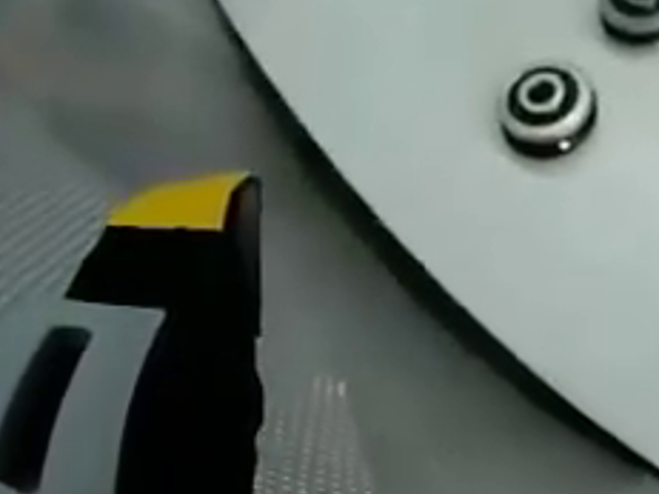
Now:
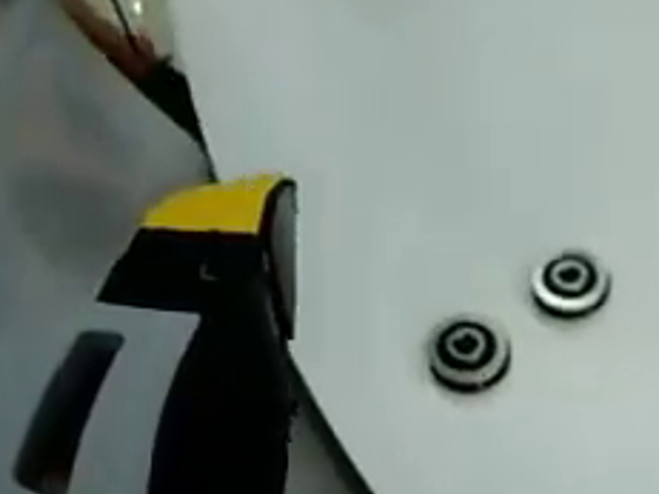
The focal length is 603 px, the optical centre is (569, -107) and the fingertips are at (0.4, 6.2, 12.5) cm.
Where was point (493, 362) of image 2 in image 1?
[576, 110]
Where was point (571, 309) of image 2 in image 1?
[649, 31]
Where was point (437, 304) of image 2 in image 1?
[498, 59]
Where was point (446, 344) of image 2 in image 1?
[518, 96]
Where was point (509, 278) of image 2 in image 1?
[571, 11]
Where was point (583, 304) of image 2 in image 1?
out of view
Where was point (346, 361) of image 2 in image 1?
[405, 148]
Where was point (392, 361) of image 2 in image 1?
[458, 128]
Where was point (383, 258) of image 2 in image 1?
[426, 30]
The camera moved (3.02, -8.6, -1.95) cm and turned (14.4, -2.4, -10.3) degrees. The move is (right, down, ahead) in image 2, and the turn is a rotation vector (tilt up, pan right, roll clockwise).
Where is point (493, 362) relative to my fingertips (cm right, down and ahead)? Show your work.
Match in image 1: (576, 110)
Lens distortion: too large to triangulate
Estimated depth ≈ 23.0 cm
Right of the camera ≈ -3.7 cm
Down from the camera ≈ 23.1 cm
Offset = (right, down, depth) - fingertips = (-3.7, 23.1, 23.0) - (0.4, 6.2, 12.5) = (-4.1, 16.9, 10.5) cm
Between the fingers? no
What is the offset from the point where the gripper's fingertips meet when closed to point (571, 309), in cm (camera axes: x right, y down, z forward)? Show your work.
Match in image 1: (649, 31)
Lens distortion: too large to triangulate
Estimated depth ≈ 26.3 cm
Right of the camera ≈ 0.1 cm
Down from the camera ≈ 21.9 cm
Offset = (right, down, depth) - fingertips = (0.1, 21.9, 26.3) - (0.4, 6.2, 12.5) = (-0.3, 15.7, 13.8) cm
Between the fingers? no
